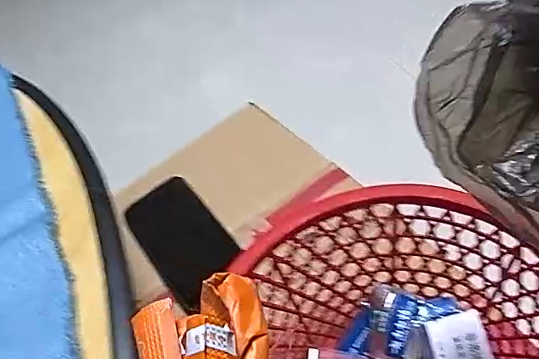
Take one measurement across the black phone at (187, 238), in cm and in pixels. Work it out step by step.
True size: about 7.7 cm
Edge pixels: (152, 266), (215, 217)
Size in pixels = sqrt((215 - 152)^2 + (266 - 217)^2) = 80 px
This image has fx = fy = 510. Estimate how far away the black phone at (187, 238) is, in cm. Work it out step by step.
Depth = focal length * true size / size in pixels = 510 * 7.7 / 80 = 49.1 cm
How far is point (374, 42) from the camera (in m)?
1.219
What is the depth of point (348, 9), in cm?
132.0
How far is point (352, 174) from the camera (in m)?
1.028
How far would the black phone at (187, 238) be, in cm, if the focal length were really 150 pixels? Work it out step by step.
Depth = focal length * true size / size in pixels = 150 * 7.7 / 80 = 14.4 cm
